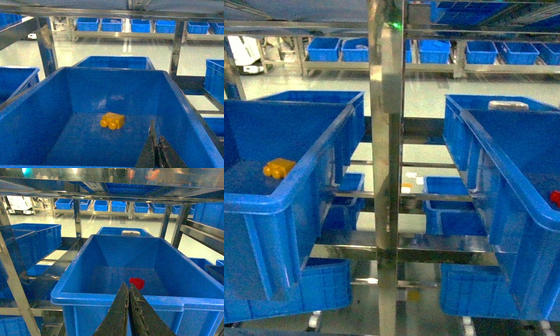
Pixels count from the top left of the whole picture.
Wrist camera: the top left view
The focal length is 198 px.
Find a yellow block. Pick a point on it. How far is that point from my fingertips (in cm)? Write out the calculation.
Where the fingertips would meet: at (154, 143), depth ≈ 10.0 cm
Yellow block: at (112, 121), depth ≈ 62.3 cm
Forward = object depth - fingertip depth = 62.3 - 10.0 = 52.3 cm
Right of the fingertips ≈ -8.8 cm
Down from the fingertips ≈ 4.8 cm
Distance = √(forward² + right² + down²) = √(52.3² + (-8.8)² + 4.8²) = 53.3 cm
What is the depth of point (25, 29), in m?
0.822
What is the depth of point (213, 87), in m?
0.995
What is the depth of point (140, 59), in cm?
108.2
